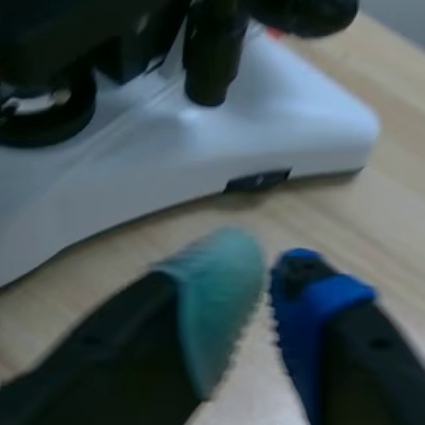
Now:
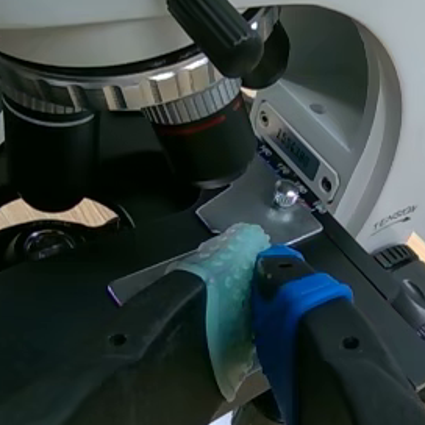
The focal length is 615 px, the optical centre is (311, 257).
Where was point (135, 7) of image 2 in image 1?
out of view
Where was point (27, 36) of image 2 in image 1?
out of view
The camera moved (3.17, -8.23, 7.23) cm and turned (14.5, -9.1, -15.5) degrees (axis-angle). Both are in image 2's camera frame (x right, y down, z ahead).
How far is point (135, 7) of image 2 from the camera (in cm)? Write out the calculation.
In image 1: out of view, so can't triangulate
Estimated depth ≈ 11.5 cm
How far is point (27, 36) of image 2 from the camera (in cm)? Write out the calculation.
In image 1: out of view, so can't triangulate
Estimated depth ≈ 12.0 cm
